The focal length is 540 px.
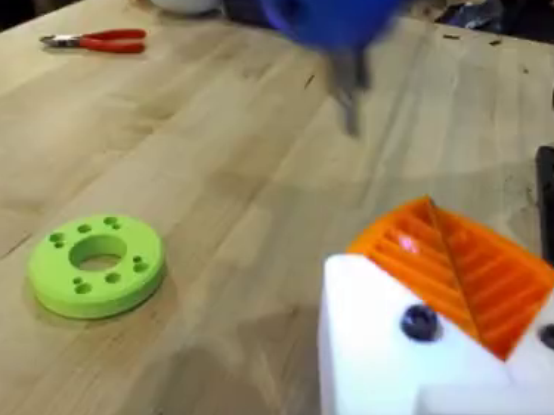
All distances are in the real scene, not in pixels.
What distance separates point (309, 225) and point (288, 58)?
363 mm

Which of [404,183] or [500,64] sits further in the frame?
[500,64]

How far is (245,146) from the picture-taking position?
21.37 inches

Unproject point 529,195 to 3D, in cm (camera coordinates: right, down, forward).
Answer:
(24.1, -1.1, 50.4)

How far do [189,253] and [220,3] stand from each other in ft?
1.880

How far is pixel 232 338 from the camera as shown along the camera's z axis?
352 millimetres

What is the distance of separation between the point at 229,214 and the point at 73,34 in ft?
1.505

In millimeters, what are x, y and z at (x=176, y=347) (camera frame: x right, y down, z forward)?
(-63, 88, 344)

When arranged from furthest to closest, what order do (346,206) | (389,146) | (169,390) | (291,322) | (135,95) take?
(135,95)
(389,146)
(346,206)
(291,322)
(169,390)

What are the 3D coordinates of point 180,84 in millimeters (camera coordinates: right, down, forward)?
(-115, -147, 647)

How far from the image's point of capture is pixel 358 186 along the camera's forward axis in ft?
1.631

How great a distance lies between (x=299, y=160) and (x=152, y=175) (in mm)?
140

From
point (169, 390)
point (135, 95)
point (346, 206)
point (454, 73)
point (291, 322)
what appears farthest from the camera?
point (454, 73)

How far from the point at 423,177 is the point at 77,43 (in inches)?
19.33

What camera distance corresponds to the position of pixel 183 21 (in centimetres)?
82.5

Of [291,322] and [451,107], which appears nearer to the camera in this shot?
[291,322]

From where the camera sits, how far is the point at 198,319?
0.362 meters

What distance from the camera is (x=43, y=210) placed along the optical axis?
0.443 m

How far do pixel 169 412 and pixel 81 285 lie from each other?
10.4 cm

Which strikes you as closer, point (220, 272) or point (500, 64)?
point (220, 272)

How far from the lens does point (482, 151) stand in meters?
0.565

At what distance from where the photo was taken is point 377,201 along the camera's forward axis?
480mm

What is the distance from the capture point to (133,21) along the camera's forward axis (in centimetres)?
80.9
